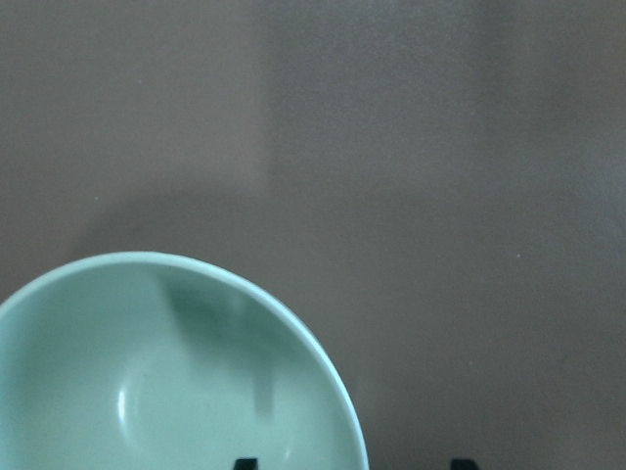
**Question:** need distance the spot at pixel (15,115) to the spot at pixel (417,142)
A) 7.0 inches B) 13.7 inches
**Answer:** A)

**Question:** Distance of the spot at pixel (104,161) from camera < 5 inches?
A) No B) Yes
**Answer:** A)

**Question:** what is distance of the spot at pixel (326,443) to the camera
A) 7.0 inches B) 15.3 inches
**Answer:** A)

